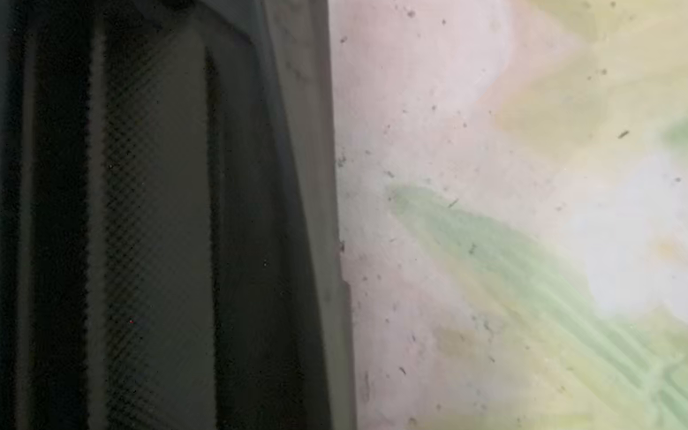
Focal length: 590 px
Looking at this photo, would you say the spot at pixel x=388, y=67 is nearer to the camera than the spot at pixel x=662, y=118?
Options: Yes | No
-> No
Depth of the spot at pixel x=366, y=284 from the viewer?
Options: 550 millimeters | 186 millimeters | 320 millimeters | 108 millimeters
-> 186 millimeters
Let me check the distance from the spot at pixel x=481, y=63 to the spot at pixel x=496, y=278.
Options: 6 millimeters | 58 millimeters | 28 millimeters | 13 millimeters
-> 58 millimeters
